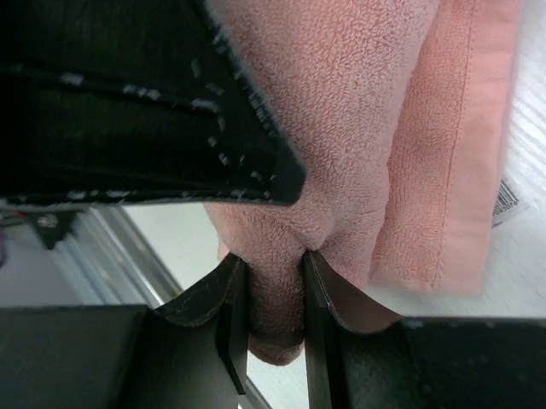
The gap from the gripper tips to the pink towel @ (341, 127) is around 7 centimetres.
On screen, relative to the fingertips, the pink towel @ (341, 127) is higher.
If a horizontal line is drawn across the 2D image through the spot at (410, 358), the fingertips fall above it.
